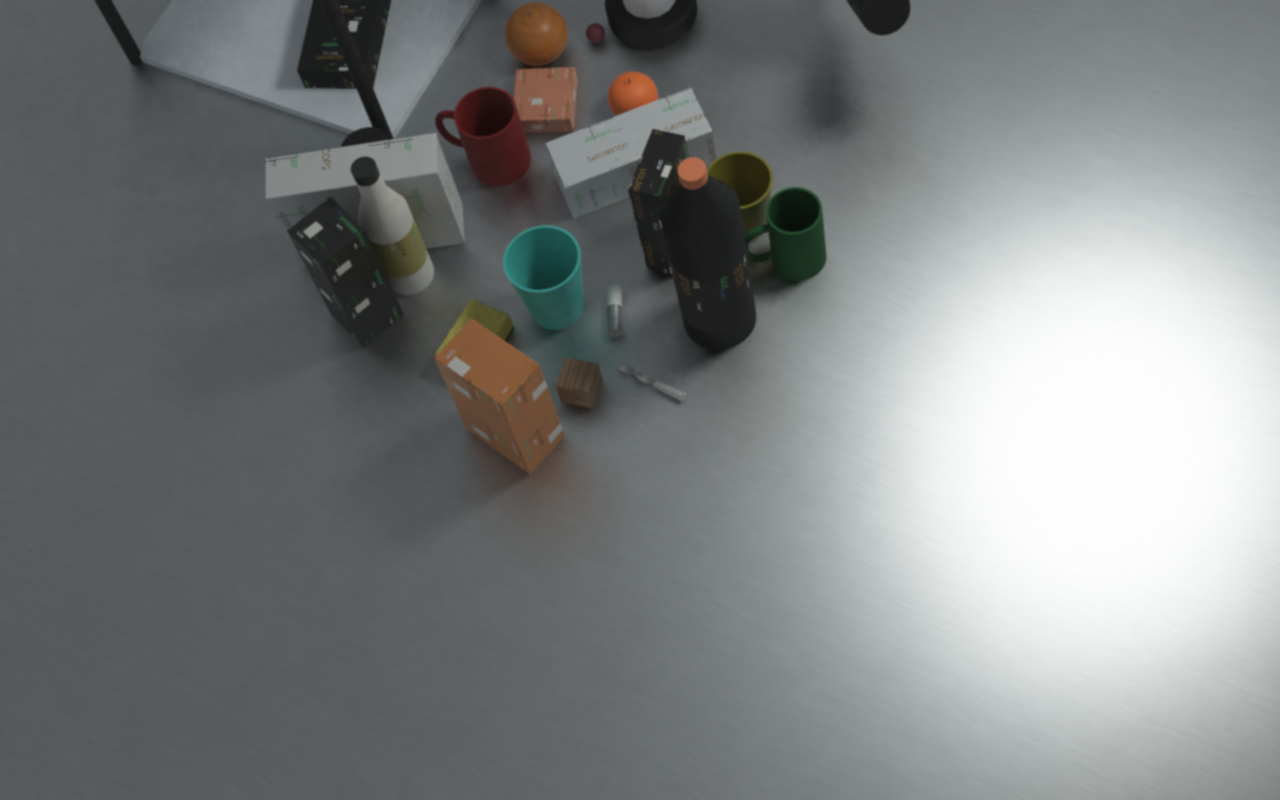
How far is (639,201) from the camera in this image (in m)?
2.283

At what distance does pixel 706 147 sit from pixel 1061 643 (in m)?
0.748

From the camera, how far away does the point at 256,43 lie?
2651 mm

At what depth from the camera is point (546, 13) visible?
2.534 m

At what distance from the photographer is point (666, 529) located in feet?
7.387

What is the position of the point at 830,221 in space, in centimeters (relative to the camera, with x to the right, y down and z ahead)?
(23.1, -21.6, 241.6)

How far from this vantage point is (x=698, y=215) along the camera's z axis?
6.986ft

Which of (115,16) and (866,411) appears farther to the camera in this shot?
(115,16)

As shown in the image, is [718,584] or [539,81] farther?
[539,81]

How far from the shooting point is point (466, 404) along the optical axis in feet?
7.406

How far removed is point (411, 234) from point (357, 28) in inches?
14.95

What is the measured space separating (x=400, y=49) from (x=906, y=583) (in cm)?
99.5

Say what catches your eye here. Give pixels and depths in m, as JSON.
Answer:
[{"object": "box", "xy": [546, 98], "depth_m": 2.526}, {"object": "ball", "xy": [595, 32], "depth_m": 2.571}]

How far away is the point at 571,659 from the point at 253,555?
15.84 inches

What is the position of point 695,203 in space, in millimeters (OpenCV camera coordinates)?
(59, -209, 2121)

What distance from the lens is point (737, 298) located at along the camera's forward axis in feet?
7.444

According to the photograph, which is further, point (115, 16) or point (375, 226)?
point (115, 16)

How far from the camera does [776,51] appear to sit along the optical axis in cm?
254.7
